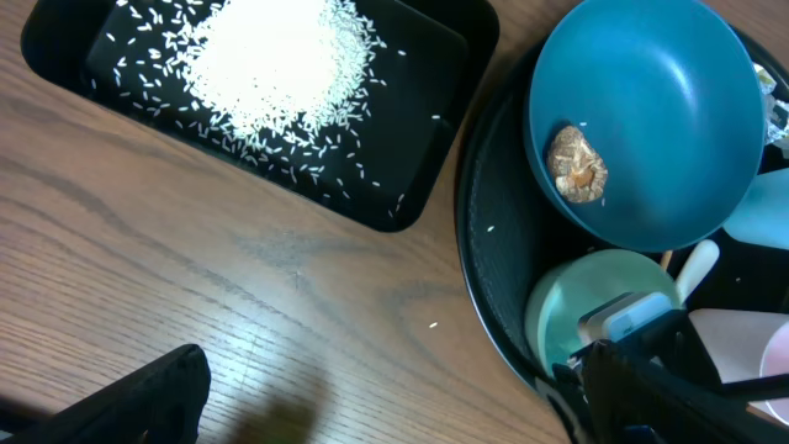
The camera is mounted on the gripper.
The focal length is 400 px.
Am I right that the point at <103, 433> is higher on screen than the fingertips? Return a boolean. False
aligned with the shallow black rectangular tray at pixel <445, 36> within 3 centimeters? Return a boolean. False
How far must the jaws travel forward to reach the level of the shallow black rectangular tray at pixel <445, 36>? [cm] 28.6
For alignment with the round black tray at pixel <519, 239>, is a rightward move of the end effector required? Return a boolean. True
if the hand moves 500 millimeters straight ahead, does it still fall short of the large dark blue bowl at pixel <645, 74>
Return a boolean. False
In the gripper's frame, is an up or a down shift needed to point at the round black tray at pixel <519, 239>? down
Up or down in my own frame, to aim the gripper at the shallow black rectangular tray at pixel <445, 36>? up
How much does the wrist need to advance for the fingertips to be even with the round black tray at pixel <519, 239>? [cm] 21.9
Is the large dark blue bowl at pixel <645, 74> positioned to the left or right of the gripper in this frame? right
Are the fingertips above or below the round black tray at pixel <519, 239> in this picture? Below
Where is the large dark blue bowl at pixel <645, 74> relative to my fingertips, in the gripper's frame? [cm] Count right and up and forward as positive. 21.5, 3.6, 29.6
